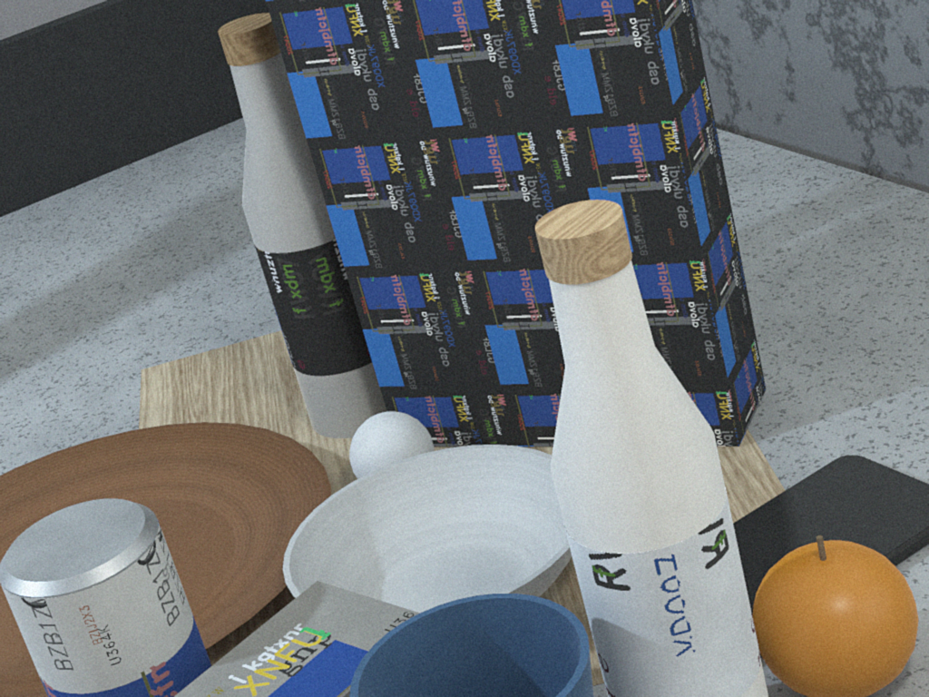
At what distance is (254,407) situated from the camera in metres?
1.088

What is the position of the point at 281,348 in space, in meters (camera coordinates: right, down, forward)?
(-0.113, 0.000, 1.153)

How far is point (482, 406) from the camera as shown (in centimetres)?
96.8

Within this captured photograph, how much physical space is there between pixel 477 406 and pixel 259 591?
16.1 centimetres

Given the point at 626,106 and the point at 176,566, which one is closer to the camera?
the point at 626,106

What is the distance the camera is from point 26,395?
1.182 meters

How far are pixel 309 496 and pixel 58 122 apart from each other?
667 millimetres

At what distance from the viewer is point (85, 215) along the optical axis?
146.0cm

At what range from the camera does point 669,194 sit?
0.864m

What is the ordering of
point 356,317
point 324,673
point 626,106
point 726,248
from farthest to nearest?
1. point 356,317
2. point 726,248
3. point 626,106
4. point 324,673

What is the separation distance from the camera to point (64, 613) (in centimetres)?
71.9

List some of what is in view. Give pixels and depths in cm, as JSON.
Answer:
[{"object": "bottle", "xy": [640, 482], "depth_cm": 64.1}]

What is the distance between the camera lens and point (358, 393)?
1014 mm

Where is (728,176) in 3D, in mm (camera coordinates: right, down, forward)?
(173, -113, 1225)

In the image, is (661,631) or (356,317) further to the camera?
(356,317)

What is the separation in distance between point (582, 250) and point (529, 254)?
0.963ft

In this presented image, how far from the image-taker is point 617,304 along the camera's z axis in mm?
628

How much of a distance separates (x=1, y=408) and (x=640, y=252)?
48.0 centimetres
